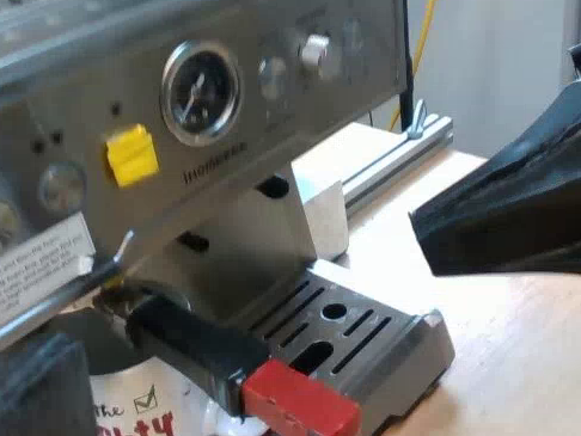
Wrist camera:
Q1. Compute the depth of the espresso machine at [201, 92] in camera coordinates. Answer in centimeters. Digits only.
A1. 31.6

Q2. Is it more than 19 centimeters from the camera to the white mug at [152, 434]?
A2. yep

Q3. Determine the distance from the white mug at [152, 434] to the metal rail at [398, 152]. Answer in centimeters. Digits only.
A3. 46.9

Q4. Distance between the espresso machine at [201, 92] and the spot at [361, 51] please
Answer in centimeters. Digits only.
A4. 11.5

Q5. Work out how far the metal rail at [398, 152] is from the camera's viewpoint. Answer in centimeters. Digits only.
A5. 78.1

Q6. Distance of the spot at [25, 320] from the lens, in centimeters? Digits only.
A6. 28.2

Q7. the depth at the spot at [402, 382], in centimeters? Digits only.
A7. 49.0

